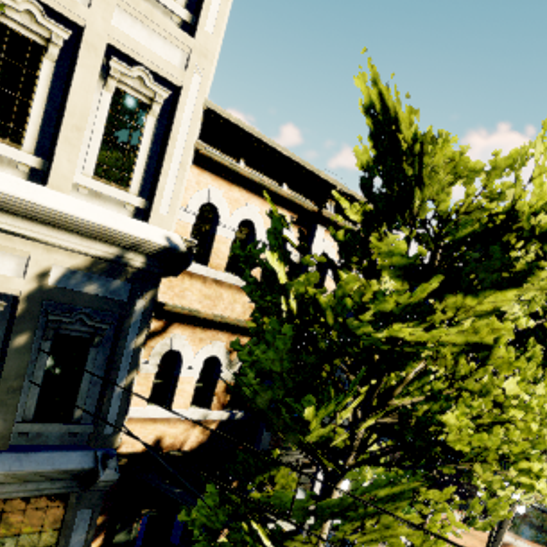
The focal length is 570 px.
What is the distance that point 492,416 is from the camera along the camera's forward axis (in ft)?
27.4

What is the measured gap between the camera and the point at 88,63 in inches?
355

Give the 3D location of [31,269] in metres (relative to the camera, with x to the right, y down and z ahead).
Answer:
(-3.25, 0.05, 8.75)

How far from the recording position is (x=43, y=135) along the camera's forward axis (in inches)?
350

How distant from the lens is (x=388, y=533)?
27.4 feet

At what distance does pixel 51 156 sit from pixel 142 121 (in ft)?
5.35

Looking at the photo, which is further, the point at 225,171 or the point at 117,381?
the point at 225,171

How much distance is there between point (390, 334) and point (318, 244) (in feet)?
23.4

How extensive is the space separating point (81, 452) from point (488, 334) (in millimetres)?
6654

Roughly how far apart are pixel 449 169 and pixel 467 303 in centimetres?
274

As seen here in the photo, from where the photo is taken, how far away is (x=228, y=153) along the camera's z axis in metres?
11.4

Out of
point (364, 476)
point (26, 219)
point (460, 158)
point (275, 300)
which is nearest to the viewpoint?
point (275, 300)

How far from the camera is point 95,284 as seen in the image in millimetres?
9501

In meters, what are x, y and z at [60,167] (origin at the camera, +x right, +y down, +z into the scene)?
(-2.83, -1.35, 8.88)

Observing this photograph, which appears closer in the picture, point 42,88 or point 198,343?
point 42,88

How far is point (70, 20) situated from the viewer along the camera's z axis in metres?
8.88

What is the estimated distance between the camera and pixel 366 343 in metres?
6.74

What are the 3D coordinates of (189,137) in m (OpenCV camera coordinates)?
(-1.26, -2.13, 10.27)

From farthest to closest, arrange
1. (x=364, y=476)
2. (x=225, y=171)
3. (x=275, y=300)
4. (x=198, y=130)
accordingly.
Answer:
(x=364, y=476), (x=225, y=171), (x=198, y=130), (x=275, y=300)

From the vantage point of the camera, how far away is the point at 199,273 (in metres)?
11.2

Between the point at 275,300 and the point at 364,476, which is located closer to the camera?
the point at 275,300

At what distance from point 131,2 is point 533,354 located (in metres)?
9.73

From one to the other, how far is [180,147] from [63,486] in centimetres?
575
